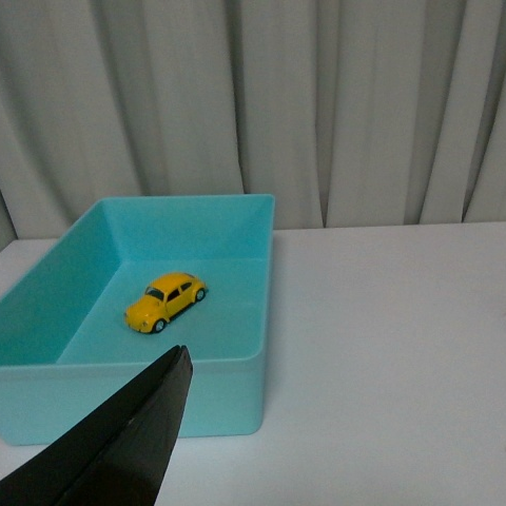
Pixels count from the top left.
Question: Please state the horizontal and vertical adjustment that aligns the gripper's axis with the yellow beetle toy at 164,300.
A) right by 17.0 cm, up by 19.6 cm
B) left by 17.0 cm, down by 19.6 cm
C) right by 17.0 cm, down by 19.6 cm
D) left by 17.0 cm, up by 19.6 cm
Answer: B)

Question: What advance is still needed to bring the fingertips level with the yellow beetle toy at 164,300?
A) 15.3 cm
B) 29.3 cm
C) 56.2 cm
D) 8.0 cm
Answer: B)

